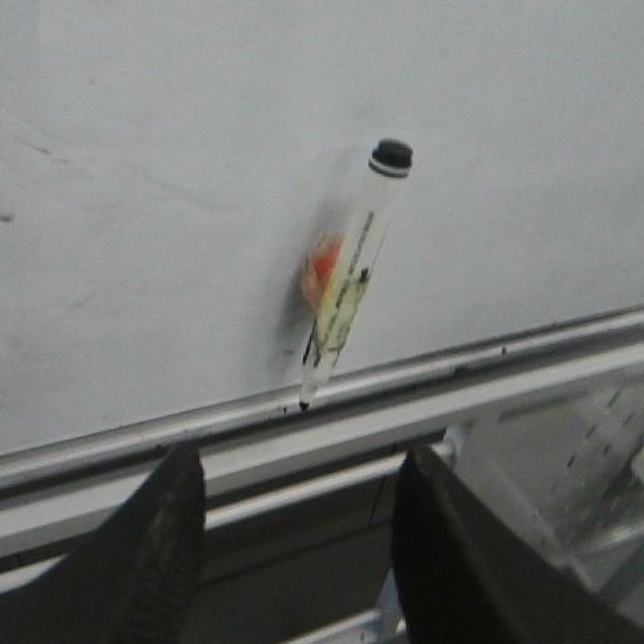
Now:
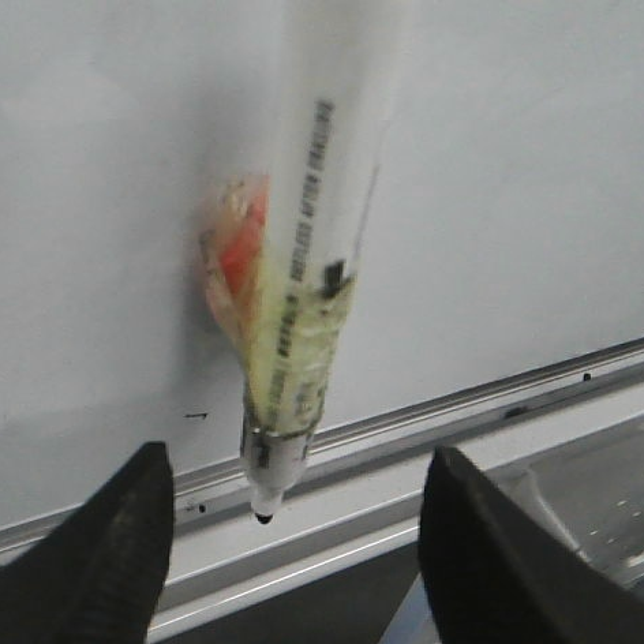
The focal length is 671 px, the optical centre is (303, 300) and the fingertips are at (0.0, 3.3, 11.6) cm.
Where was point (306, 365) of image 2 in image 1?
[345, 312]
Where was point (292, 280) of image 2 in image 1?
[348, 273]
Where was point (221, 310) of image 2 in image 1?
[311, 289]
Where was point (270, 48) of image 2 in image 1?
[356, 187]
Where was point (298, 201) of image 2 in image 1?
[356, 243]
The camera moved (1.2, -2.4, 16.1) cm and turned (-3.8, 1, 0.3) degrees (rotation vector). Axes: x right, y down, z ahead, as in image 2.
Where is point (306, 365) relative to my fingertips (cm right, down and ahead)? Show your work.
In image 1: (345, 312)
Lens distortion: small
With the camera's turn undone = (345, 312) rotated by (3.8, -1, -0.3) degrees = (333, 267)
Disparity in y = 267 - 365 = -98 px
Pixels from centre = 267 - 300 = -33 px
Depth = (focal length * move down - pixels from centre * move ahead) / disparity = (671 * (-2.4) - (-33) * 16.1) / (-98) = (-1610.4 - (-531.3)) / (-98) = -1079.1 / (-98) = 11.0 cm
Right of the camera = (x - centre x) * depth / focal length = (306 - 303) * 11.0 / 671 = 0.0 cm
Down from the camera = (y - centre y) * depth / focal length = (365 - 300) * 11.0 / 671 = 1.1 cm
Offset = (right, down, depth) - fingertips = (0.0, 1.1, 11.0) - (0.0, 3.3, 11.6) = (0.0, -2.2, -0.6) cm
Is that point where the fingertips would close? no
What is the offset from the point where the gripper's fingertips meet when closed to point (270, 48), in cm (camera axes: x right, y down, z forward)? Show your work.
In image 1: (356, 187)
Lens distortion: small
With the camera's turn undone = (356, 187) rotated by (3.8, -1, -0.3) degrees = (344, 141)
Disparity in y = 141 - 48 = 93 px
Pixels from centre = 141 - 300 = -159 px
Depth = (focal length * move down - pixels from centre * move ahead) / disparity = (671 * (-2.4) - (-159) * 16.1) / 93 = (-1610.4 - (-2559.9)) / 93 = 949.5 / 93 = 10.2 cm
Right of the camera = (x - centre x) * depth / focal length = (270 - 303) * 10.2 / 671 = -0.5 cm
Down from the camera = (y - centre y) * depth / focal length = (48 - 300) * 10.2 / 671 = -3.8 cm
Offset = (right, down, depth) - fingertips = (-0.5, -3.8, 10.2) - (0.0, 3.3, 11.6) = (-0.5, -7.1, -1.4) cm
Is that point where the fingertips would close? no
